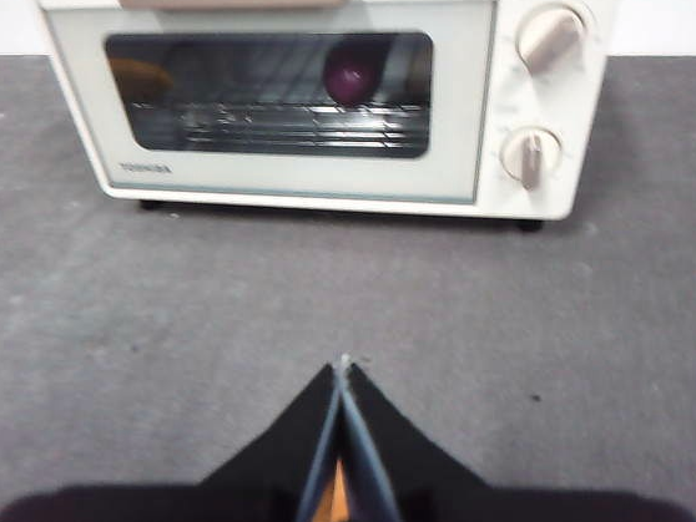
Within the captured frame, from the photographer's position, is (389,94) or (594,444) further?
(389,94)

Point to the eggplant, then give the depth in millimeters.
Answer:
(348, 74), 364 millimeters

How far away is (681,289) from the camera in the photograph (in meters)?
0.37

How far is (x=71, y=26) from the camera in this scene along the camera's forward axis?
370 millimetres

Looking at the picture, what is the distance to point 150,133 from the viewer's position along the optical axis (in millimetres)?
418

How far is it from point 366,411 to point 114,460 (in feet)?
0.81

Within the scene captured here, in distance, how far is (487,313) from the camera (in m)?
0.37

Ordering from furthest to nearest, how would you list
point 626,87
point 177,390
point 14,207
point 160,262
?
point 626,87
point 14,207
point 160,262
point 177,390

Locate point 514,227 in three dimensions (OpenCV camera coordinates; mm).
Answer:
(129, -26, 437)

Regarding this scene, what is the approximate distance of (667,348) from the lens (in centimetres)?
33.8

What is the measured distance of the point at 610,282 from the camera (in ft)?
1.26

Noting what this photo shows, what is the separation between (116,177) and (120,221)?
0.04 meters

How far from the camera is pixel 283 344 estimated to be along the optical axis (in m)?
0.36

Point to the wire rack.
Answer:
(271,118)

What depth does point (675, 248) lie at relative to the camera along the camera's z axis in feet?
1.33

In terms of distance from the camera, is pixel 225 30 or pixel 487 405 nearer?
pixel 487 405

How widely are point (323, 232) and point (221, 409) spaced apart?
6.84 inches

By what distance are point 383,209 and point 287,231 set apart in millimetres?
83

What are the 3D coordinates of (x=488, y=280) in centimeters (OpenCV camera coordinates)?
(9.7, 1.4, 39.1)
